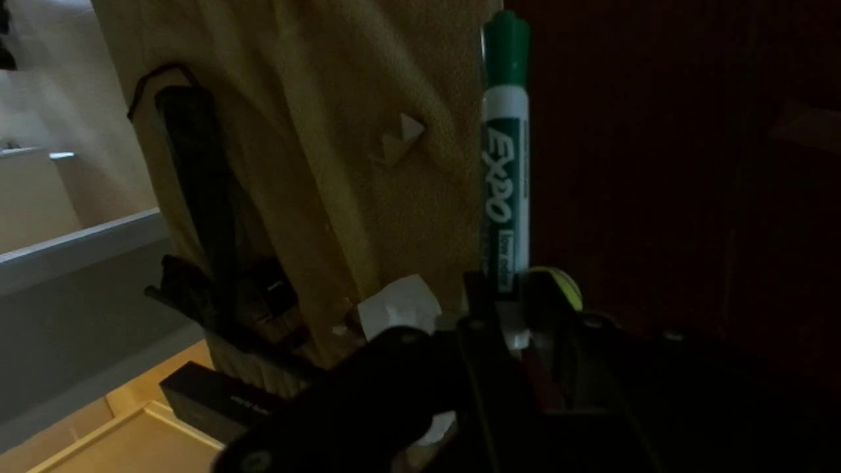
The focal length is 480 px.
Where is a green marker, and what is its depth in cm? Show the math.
Location: (503, 247)
Edges: (482, 179), (528, 179)
Apparent span = 528 - 482 = 46 px
True span ≈ 1.6 cm
Distance from the camera = focal length × true span / apparent span = 480 × 1.6 / 46 = 16.7 cm
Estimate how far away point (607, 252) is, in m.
0.401
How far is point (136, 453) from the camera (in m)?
2.895
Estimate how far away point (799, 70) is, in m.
0.294
